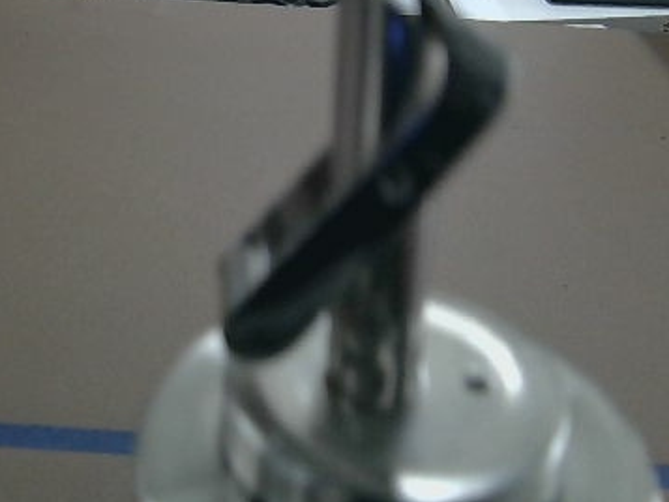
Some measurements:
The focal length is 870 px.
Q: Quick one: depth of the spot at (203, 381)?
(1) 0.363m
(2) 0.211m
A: 2
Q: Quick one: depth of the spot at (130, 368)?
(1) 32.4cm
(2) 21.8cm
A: 1
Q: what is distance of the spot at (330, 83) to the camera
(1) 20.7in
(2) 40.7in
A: 1
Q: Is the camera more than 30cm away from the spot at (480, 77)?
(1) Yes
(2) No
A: 2
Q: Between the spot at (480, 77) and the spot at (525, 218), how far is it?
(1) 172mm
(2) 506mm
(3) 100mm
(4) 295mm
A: 4
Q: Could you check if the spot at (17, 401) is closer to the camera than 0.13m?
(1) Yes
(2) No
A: 2
